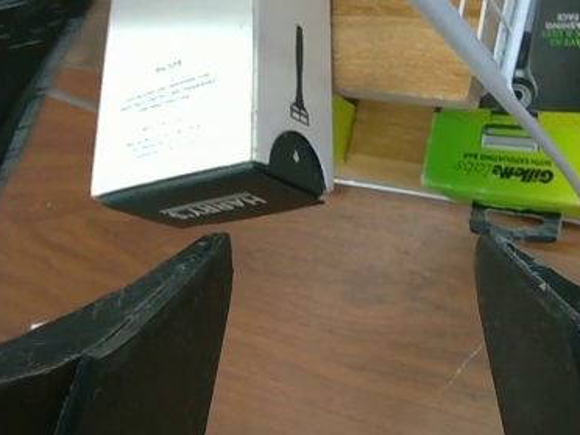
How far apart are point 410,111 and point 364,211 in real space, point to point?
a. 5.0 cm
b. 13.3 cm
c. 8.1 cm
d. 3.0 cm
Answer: c. 8.1 cm
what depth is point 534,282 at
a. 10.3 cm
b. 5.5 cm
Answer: a. 10.3 cm
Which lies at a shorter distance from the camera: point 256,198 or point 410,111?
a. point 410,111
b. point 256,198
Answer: b. point 256,198
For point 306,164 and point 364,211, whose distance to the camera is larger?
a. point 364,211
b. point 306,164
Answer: a. point 364,211
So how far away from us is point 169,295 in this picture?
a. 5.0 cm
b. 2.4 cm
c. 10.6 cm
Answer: c. 10.6 cm
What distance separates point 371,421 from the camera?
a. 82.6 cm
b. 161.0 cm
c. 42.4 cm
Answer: c. 42.4 cm
